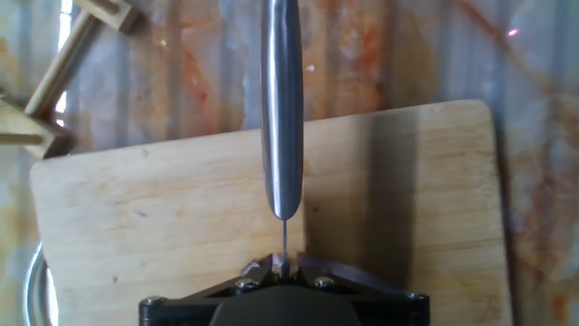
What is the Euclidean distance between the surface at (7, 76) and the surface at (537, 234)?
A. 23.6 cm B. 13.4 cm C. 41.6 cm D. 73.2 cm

C. 41.6 cm

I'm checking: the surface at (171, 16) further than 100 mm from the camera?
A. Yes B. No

A. Yes

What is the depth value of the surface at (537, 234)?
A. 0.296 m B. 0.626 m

A. 0.296 m

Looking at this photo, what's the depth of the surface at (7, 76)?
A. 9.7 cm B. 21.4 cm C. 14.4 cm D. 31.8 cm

D. 31.8 cm

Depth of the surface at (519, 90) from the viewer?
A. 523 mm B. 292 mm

B. 292 mm

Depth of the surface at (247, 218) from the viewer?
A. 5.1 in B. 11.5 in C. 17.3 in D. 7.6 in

B. 11.5 in

